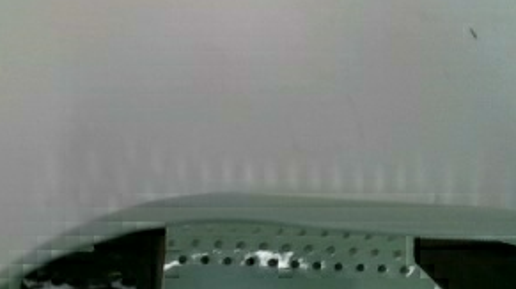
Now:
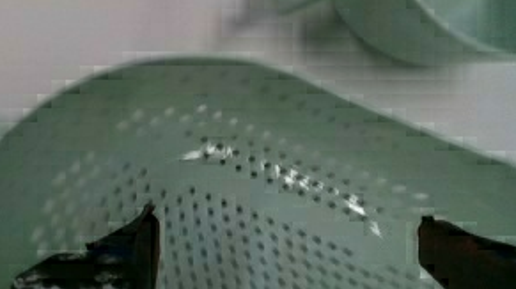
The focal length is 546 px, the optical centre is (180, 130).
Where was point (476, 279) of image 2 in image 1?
on the gripper
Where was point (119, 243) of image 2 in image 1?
on the gripper
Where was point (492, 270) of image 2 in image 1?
on the gripper
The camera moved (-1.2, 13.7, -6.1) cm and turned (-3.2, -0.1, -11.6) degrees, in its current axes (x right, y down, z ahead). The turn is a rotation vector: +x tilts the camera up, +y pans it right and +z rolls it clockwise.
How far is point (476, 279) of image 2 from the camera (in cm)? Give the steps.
Match in image 1: it moves with the camera, so can't triangulate
Depth by eye ≈ 14.0 cm
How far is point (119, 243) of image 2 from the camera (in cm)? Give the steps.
Match in image 1: it moves with the camera, so can't triangulate
Depth by eye ≈ 13.0 cm
